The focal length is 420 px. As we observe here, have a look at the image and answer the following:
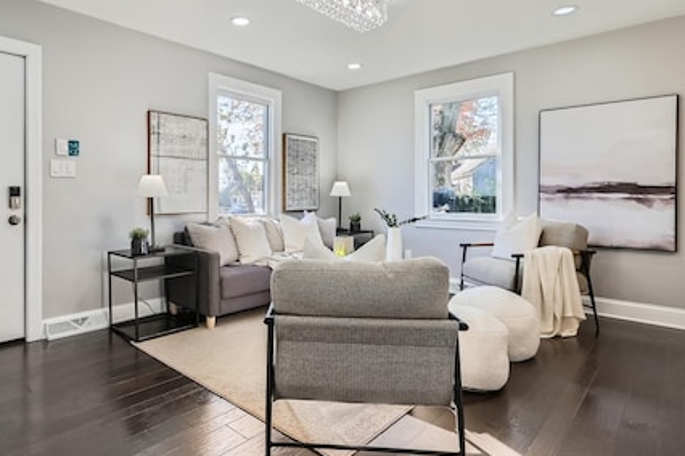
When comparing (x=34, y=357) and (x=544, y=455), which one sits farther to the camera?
(x=34, y=357)

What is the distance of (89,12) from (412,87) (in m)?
3.58

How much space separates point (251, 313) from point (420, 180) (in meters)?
2.59

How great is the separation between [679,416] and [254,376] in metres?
2.18

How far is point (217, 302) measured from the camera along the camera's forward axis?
3486mm

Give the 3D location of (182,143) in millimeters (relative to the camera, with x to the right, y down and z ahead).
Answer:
(-1555, -816, 3859)

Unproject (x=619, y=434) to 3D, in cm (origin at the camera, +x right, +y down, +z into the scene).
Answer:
(124, 93, 227)

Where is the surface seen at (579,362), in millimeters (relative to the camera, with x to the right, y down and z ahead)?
(1513, 861, 3154)

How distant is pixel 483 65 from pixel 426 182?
4.61 feet

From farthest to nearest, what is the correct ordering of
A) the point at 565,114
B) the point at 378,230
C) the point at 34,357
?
the point at 378,230, the point at 565,114, the point at 34,357

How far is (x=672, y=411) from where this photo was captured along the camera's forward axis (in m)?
2.53

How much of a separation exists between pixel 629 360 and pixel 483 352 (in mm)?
1356

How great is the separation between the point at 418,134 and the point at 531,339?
2860 mm

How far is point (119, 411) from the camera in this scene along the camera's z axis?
2.10 meters

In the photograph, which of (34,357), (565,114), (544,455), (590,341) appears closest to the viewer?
(544,455)

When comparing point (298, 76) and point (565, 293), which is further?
point (298, 76)

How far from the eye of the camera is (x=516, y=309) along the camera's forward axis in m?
2.97

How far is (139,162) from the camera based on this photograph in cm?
354

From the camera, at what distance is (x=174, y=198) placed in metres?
3.83

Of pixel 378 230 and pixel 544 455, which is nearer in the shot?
pixel 544 455

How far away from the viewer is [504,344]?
99.9 inches

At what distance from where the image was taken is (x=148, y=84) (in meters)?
3.54

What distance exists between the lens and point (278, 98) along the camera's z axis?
489cm
